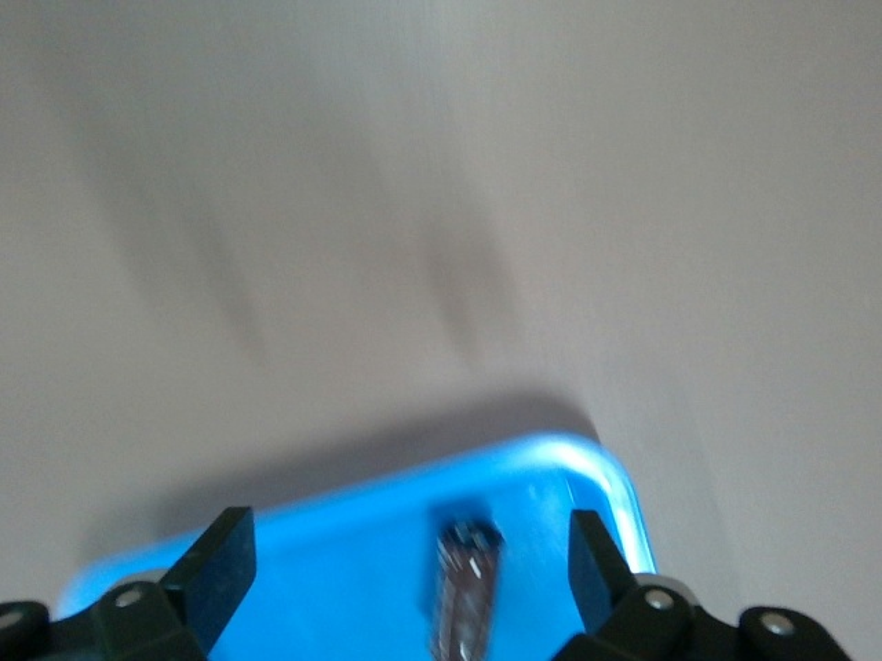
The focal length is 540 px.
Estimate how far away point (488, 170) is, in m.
0.228
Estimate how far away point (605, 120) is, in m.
0.223
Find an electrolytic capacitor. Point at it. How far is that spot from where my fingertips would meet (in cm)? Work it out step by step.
Where the fingertips would meet: pixel (411, 538), depth ≈ 16.4 cm
Electrolytic capacitor: pixel (470, 544), depth ≈ 23.4 cm
Forward = object depth - fingertip depth = 23.4 - 16.4 = 7.0 cm
Right of the fingertips ≈ 2.1 cm
Down from the fingertips ≈ 2.9 cm
Straight-line distance = sqrt(forward^2 + right^2 + down^2) = sqrt(7.0^2 + 2.1^2 + 2.9^2) = 7.9 cm
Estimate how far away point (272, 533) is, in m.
0.219
